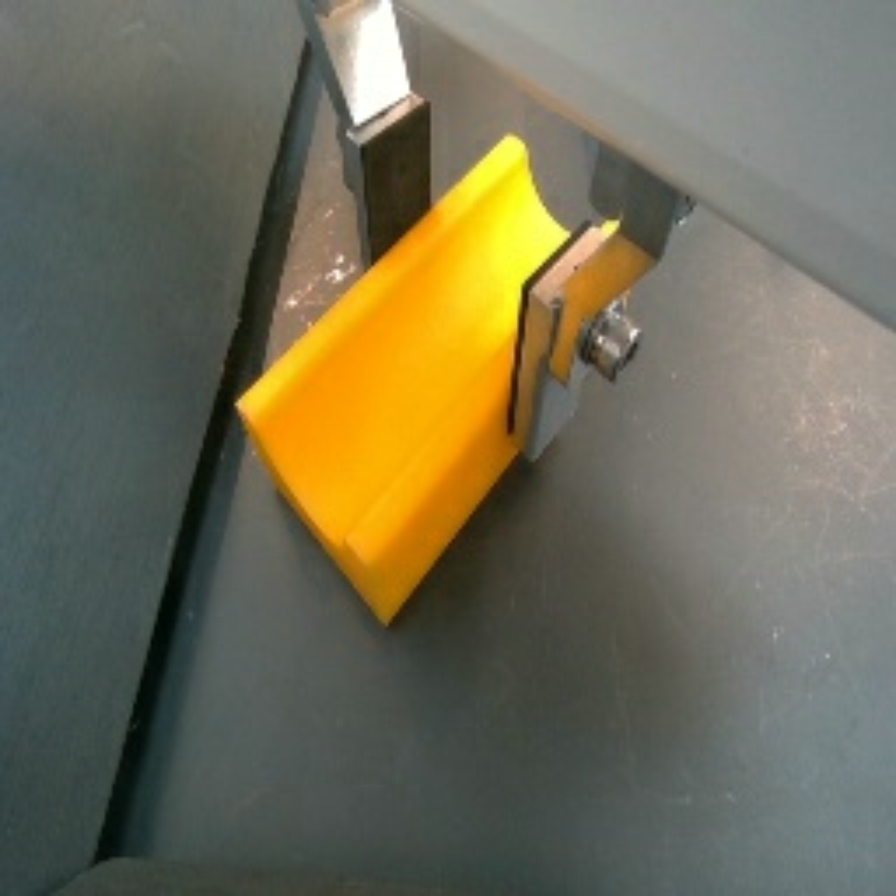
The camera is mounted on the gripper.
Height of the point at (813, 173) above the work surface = 94 mm
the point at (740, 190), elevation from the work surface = 90 mm
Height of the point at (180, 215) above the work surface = 26 mm
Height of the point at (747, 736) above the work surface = 0 mm
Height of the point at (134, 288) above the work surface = 29 mm
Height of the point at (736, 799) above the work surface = 0 mm
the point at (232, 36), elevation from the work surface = 29 mm
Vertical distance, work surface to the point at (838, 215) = 92 mm
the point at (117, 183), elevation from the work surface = 38 mm
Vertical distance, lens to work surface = 127 mm
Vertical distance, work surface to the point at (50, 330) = 38 mm
